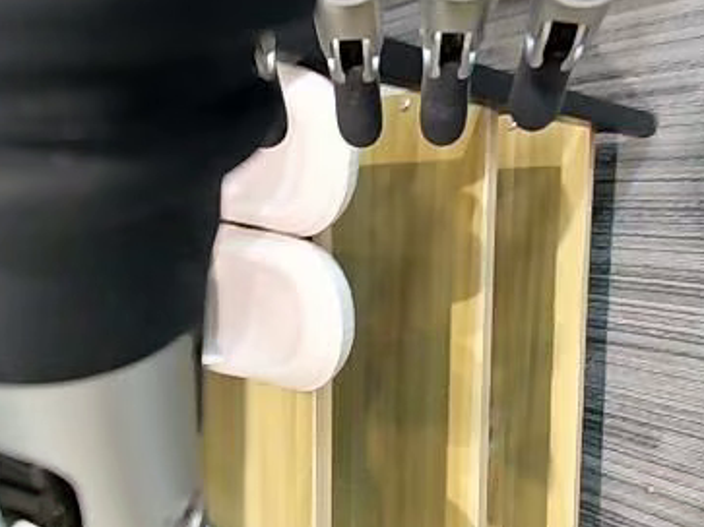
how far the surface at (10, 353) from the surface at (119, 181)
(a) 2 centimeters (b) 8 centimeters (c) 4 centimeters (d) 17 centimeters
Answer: a
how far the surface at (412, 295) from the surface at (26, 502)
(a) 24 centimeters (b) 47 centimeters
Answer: b
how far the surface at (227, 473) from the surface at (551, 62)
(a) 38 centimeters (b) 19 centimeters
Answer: a
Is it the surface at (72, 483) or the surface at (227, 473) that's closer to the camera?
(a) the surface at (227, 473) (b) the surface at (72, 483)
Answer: b
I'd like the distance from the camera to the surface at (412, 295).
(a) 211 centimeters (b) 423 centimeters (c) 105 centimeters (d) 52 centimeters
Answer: d
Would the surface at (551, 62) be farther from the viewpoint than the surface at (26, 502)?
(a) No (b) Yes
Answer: b
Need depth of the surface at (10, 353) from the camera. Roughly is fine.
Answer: 5 centimeters.
